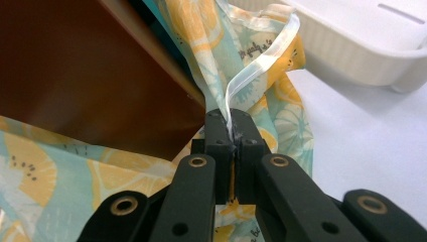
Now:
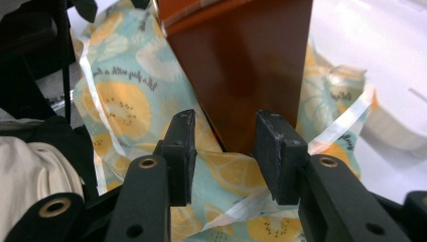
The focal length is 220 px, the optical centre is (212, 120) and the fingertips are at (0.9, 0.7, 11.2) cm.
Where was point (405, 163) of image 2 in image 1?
[385, 104]
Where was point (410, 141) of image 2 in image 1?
[386, 71]
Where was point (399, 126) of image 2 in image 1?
[364, 51]
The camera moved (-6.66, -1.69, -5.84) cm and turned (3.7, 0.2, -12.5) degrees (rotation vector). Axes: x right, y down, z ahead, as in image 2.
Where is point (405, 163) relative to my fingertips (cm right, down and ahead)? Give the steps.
Same point in image 1: (385, 104)
Lens distortion: small
Corrected for the turn = (385, 104) rotated by (-3.7, -0.2, 12.5) degrees = (382, 156)
Disparity in x = 382 - 405 = -23 px
Pixels from centre = 382 - 212 = 170 px
Depth = (focal length * move right - pixels from centre * move ahead) / disparity = (220 * (-6.66) - 170 * (-5.84)) / (-23) = (-1465.2 - (-992.8)) / (-23) = -472.4 / (-23) = 20.5 cm
Right of the camera = (x - centre x) * depth / focal length = (405 - 212) * 20.5 / 220 = 18.0 cm
Down from the camera = (y - centre y) * depth / focal length = (163 - 120) * 20.5 / 220 = 4.0 cm
From the fingertips = (right, down, depth) - fingertips = (18.0, 4.0, 20.5) - (0.9, 0.7, 11.2) = (17.1, 3.3, 9.3) cm
Would closing now pinch that exact spot? no
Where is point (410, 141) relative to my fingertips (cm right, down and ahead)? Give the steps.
Same point in image 1: (386, 71)
Lens distortion: small
Corrected for the turn = (386, 71) rotated by (-3.7, -0.2, 12.5) degrees = (388, 124)
Disparity in x = 388 - 410 = -22 px
Pixels from centre = 388 - 212 = 176 px
Depth = (focal length * move right - pixels from centre * move ahead) / disparity = (220 * (-6.66) - 176 * (-5.84)) / (-22) = (-1465.2 - (-1027.84)) / (-22) = -437.36 / (-22) = 19.9 cm
Right of the camera ~ 18.1 cm
Down from the camera ~ 1.9 cm
From the fingertips = (right, down, depth) - fingertips = (18.1, 1.9, 19.9) - (0.9, 0.7, 11.2) = (17.2, 1.2, 8.7) cm
Would closing now pinch that exact spot? no
